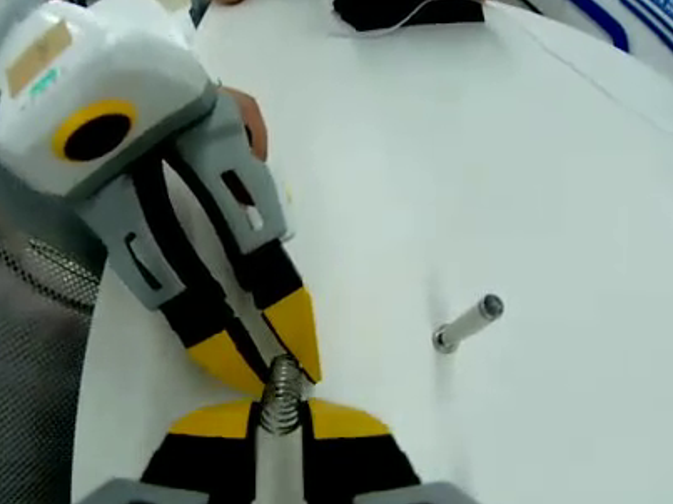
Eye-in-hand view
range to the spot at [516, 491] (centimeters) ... 15.1
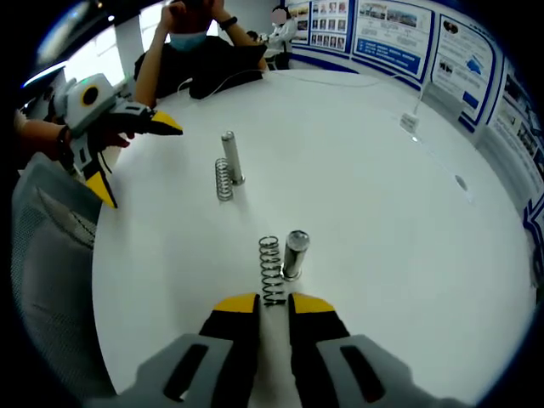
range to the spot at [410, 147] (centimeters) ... 24.4
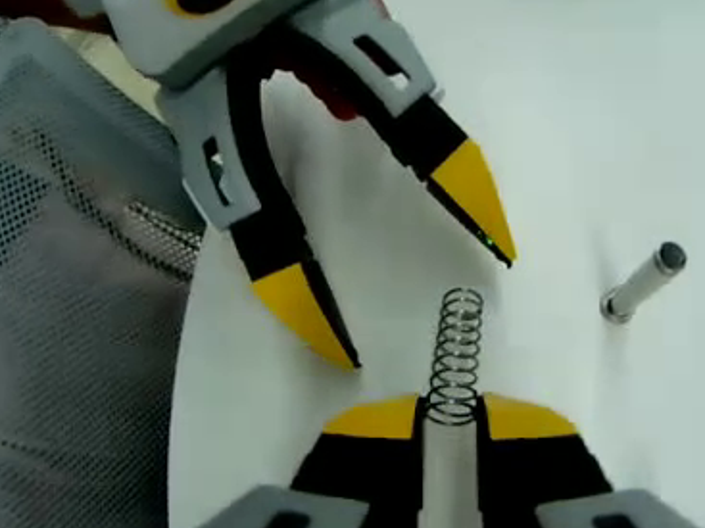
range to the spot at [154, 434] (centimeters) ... 21.3
